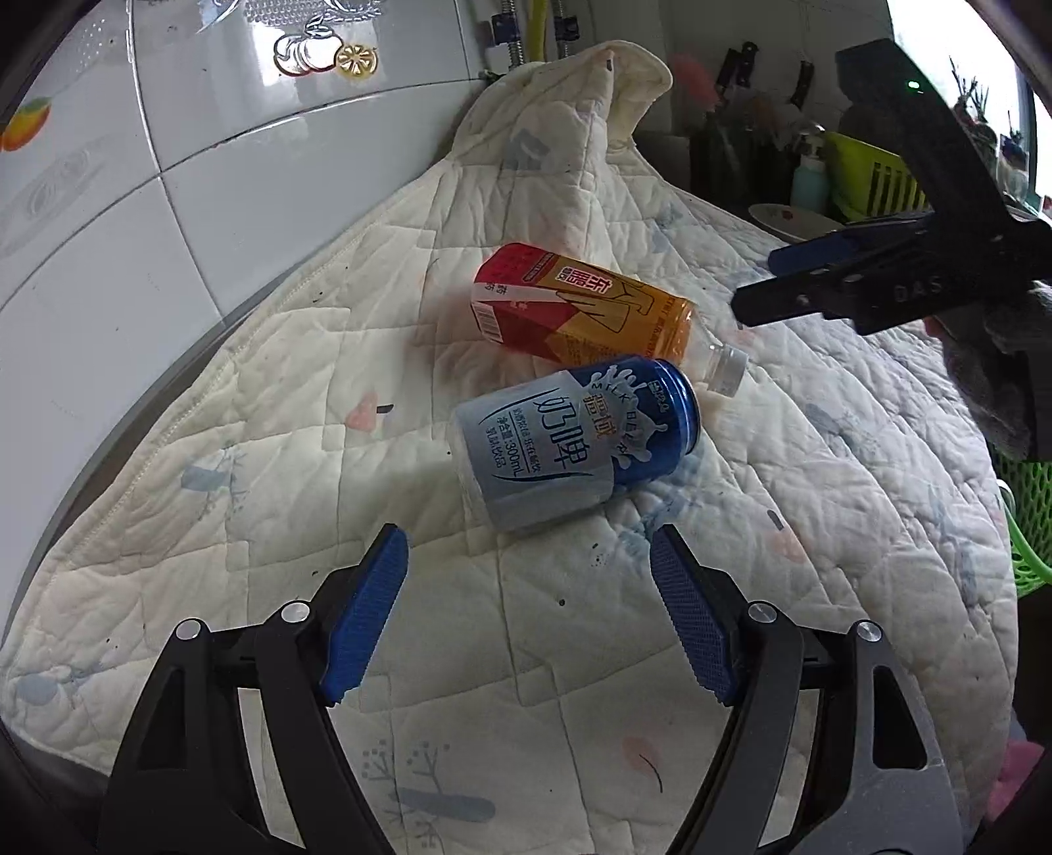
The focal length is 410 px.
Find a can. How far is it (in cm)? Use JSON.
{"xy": [542, 449], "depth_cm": 16.3}
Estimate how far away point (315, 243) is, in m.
0.24
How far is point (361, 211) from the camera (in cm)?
26.1
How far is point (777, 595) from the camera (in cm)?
15.1
